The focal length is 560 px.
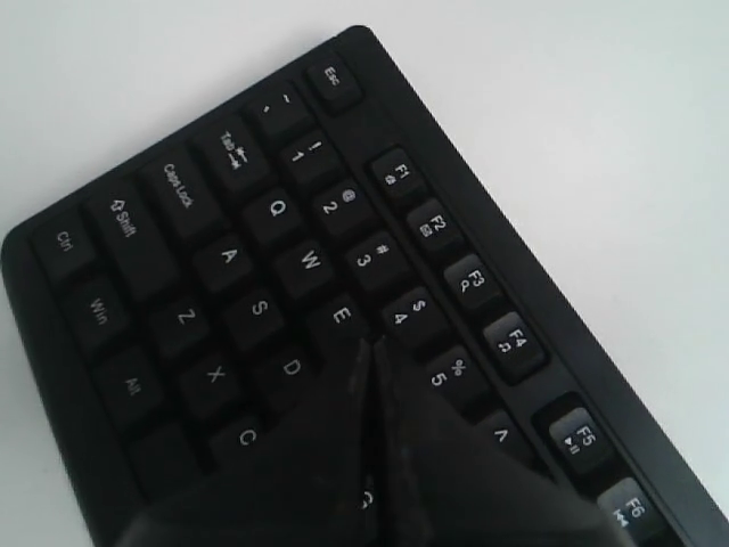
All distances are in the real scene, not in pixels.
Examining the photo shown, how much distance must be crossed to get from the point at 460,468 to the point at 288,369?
9.0cm

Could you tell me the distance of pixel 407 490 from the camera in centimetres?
6.1

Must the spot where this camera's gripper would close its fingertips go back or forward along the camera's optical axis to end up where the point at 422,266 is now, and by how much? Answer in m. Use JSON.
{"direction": "forward", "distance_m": 0.037}

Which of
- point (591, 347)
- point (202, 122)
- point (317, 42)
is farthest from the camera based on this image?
point (317, 42)

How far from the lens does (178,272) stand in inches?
6.32

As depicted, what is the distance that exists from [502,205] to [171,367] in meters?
0.11

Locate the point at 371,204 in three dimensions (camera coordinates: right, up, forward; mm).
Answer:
(2, 13, 162)

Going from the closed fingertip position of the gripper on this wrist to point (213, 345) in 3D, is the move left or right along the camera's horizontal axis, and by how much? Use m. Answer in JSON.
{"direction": "left", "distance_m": 0.043}

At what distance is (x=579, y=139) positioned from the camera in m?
0.18

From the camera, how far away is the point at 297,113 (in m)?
0.17

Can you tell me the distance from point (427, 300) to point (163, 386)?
0.08 metres

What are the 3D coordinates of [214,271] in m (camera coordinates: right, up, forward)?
(-0.042, -0.006, 0.160)

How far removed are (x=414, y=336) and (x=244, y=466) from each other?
0.09m

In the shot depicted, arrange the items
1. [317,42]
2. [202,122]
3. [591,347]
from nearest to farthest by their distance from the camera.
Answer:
1. [591,347]
2. [202,122]
3. [317,42]

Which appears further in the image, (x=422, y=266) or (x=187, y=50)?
(x=187, y=50)

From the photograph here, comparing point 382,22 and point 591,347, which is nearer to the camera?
point 591,347

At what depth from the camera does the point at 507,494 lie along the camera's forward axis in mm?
60

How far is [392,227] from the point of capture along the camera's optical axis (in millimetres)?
160

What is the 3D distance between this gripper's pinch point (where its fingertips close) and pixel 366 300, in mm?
40

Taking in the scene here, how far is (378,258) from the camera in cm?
15.7

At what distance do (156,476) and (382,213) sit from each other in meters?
0.09

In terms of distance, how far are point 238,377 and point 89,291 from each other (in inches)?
2.03

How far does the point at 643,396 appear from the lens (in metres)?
0.16

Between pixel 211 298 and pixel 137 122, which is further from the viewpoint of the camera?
pixel 137 122

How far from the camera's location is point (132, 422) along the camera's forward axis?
0.501 feet

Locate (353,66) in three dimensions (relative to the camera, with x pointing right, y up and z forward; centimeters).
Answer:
(-0.3, 5.7, 17.6)

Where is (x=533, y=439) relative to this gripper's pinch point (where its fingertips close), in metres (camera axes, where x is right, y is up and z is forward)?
(0.041, -0.014, 0.022)
